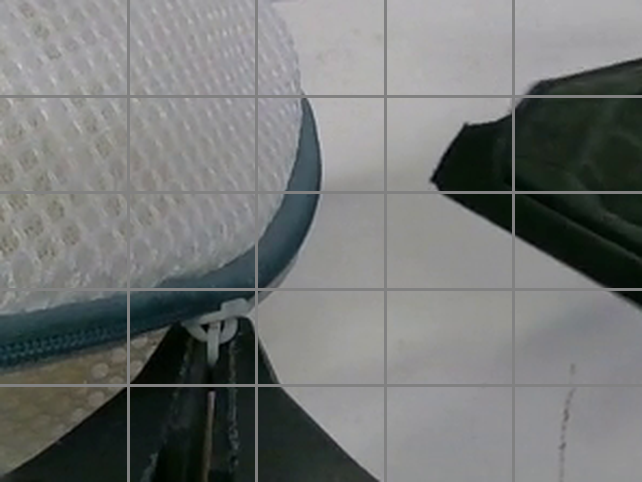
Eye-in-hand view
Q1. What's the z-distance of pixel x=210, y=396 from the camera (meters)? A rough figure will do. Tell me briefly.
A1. Pixel x=210, y=396 has a depth from the camera of 0.10 m.

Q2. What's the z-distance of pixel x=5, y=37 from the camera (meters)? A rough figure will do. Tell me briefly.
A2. In this image, the depth of pixel x=5, y=37 is roughly 0.12 m.

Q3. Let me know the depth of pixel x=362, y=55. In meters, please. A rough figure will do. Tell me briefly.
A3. Pixel x=362, y=55 appears at a camera distance of 0.39 m.

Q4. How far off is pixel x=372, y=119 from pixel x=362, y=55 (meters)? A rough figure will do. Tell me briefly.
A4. The vector from pixel x=362, y=55 to pixel x=372, y=119 has a length of 0.03 m.

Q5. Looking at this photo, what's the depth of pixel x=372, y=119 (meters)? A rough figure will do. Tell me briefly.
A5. The camera sees pixel x=372, y=119 at a depth of 0.37 m.

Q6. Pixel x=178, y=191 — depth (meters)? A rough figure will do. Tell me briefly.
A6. Pixel x=178, y=191 lies at roughly 0.13 m from the camera.

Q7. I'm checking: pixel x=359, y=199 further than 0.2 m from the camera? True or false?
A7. True.

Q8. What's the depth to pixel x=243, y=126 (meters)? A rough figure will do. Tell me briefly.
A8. Measured from the camera, pixel x=243, y=126 is 0.14 m away.

